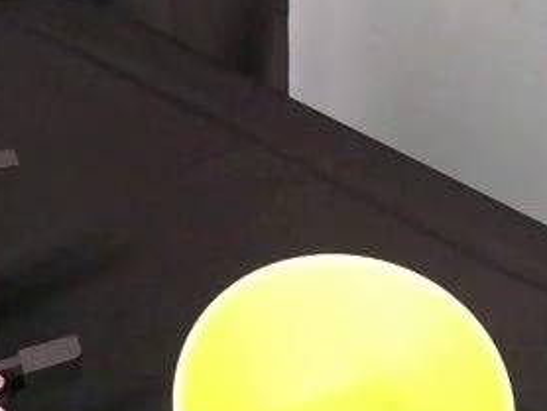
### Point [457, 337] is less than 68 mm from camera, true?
no

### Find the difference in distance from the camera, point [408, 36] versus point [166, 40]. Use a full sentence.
From the viewpoint, point [408, 36] is farther than point [166, 40] by approximately 174 mm.

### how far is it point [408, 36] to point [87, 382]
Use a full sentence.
Taking depth into account, point [408, 36] and point [87, 382] are 569 mm apart.

